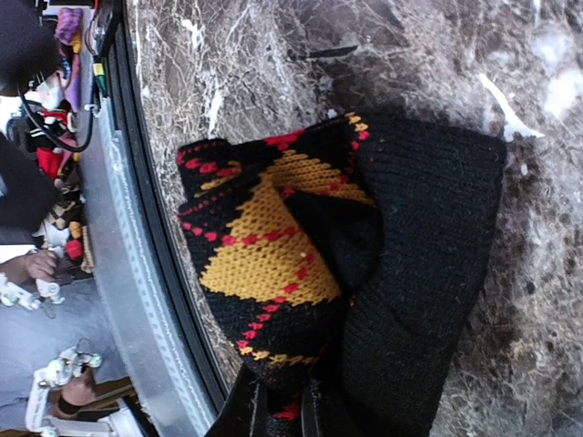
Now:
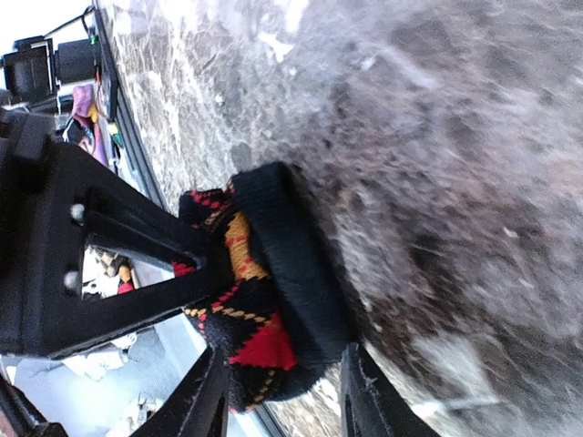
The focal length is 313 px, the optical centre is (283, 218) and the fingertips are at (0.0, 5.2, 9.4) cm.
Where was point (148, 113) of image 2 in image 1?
[162, 70]
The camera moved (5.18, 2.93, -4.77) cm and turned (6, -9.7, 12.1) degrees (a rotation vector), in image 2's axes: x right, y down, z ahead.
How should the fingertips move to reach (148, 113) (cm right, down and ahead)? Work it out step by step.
Match in image 1: (162, 70)
Lens distortion: large, but it mostly cancels out here
Without the rotation = (162, 70) rotated by (-6, 9.7, -12.1) degrees = (201, 135)
Shift in x = 201 - 148 = 53 px
Pixels from centre = 201 - 283 = -82 px
Depth = (focal length * move right - pixels from centre * move ahead) / shift = (313 * 5.18 - (-82) * (-4.77)) / 53 = (1621.34 - 391.14) / 53 = 1230.2 / 53 = 23.2 cm
Right of the camera ≈ -11.2 cm
Down from the camera ≈ -8.7 cm
From the fingertips = (right, down, depth) - fingertips = (-11.2, -8.7, 23.2) - (0.0, 5.2, 9.4) = (-11.2, -13.9, 13.8) cm
If I closed now, would that point be between the fingertips? no
